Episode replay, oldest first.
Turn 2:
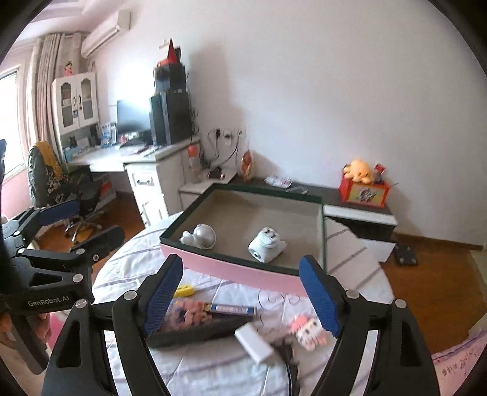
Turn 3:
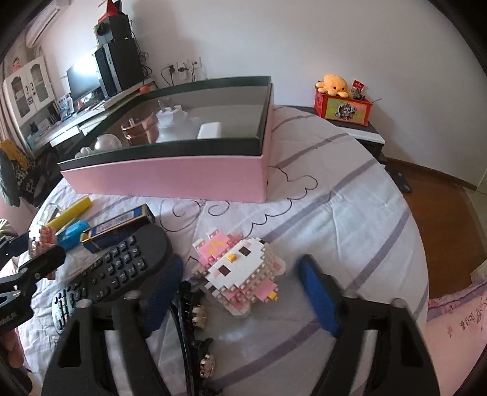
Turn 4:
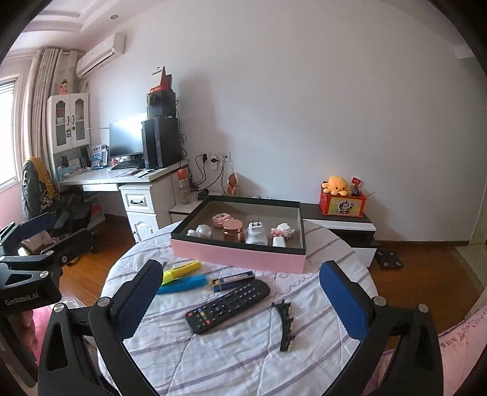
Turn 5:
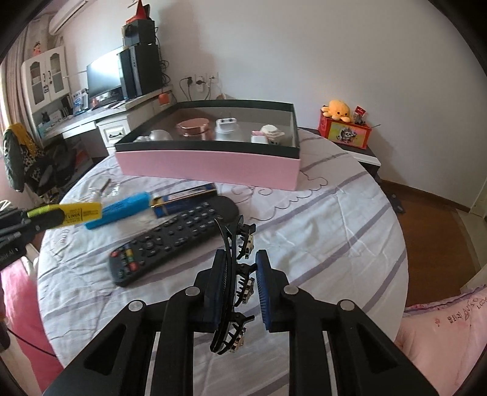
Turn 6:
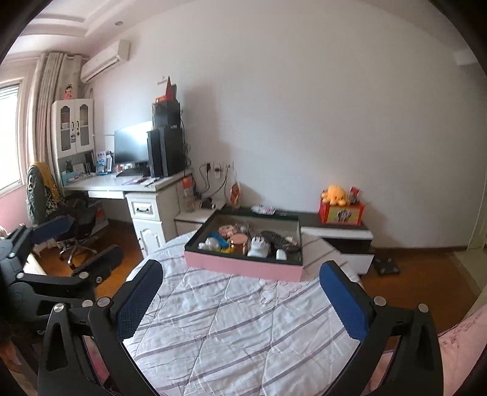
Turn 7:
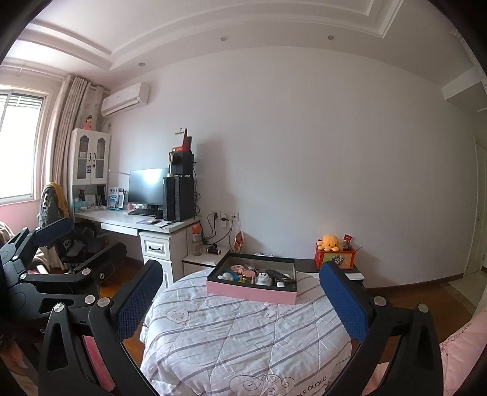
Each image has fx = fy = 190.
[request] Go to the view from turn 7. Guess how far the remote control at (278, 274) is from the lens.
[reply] Roughly 59.1 cm from the viewpoint.
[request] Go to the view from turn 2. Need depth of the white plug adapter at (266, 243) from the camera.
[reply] That's 30.2 cm.
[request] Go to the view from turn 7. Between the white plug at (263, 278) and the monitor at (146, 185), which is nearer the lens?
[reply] Looks like the white plug.
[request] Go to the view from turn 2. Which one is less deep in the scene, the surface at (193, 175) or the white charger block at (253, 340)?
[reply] Should be the white charger block at (253, 340).
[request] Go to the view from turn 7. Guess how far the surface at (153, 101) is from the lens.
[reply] 179.3 cm from the camera.
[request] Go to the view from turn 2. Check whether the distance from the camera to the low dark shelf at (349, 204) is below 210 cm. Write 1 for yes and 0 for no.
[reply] 1
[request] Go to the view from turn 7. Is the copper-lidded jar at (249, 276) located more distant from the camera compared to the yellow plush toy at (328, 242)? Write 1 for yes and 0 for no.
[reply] 0
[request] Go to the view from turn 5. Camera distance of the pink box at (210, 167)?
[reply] About 23.1 cm.
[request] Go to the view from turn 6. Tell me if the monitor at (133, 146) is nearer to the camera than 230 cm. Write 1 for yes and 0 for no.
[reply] 1
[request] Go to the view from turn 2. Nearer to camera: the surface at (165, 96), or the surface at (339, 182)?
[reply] The nearer one is the surface at (165, 96).
